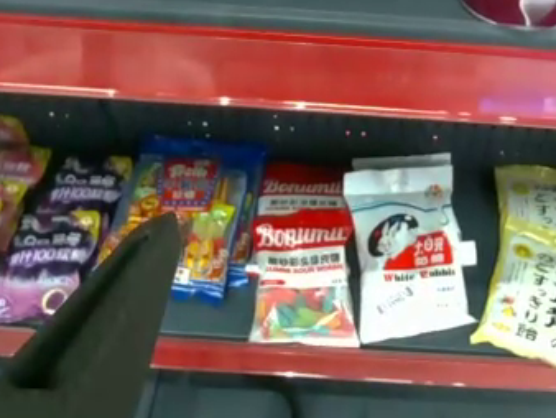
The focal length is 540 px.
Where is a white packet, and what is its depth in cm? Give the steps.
Pixel: (398, 199)
Edge pixels: (399, 170), (418, 333)
Size in pixels = sqrt((418 - 399)^2 + (333 - 170)^2) = 164 px
Actual size: about 20.9 cm
Distance = focal length * actual size / size in pixels = 540 * 20.9 / 164 = 68.8 cm
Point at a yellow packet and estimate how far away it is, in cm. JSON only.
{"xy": [545, 290], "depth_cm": 65.8}
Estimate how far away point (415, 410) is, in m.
0.990
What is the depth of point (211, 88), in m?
0.291
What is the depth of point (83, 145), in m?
0.771
